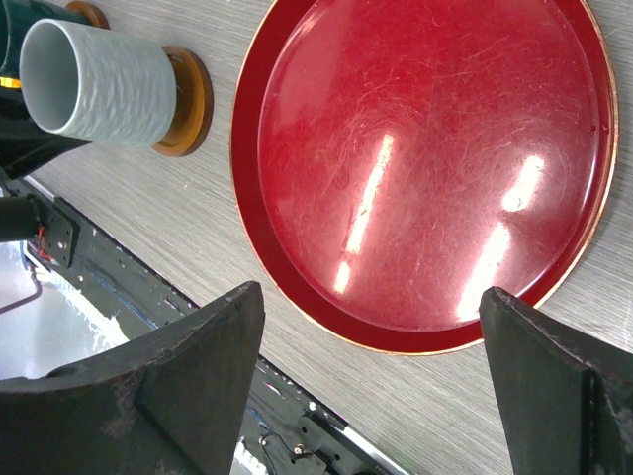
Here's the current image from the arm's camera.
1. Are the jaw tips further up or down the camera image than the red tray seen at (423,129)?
down
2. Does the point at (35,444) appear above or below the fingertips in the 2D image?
below
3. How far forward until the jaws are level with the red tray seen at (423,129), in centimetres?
18.3 centimetres
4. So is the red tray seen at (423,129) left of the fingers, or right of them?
right
